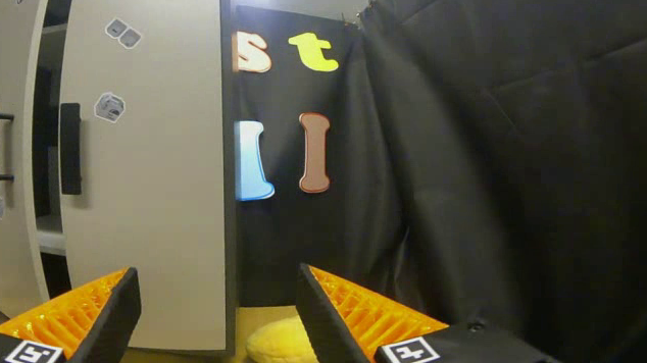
Taking depth into account, pixel [318, 52] and pixel [369, 4] are 15.6 inches apart.
Straight-line distance, pixel [212, 110] to pixel [176, 291]: 12.3 inches.
The distance between the lens and pixel [318, 52] is 48.5 inches.
Between pixel [369, 4] and pixel [212, 110], the one more in the foreground is pixel [212, 110].
The camera sees pixel [286, 175] at a depth of 43.8 inches.
The Euclidean distance from pixel [286, 175] to pixel [314, 103] measures 13.0 inches.
The z-distance from the camera to pixel [176, 291] is 17.0 inches.
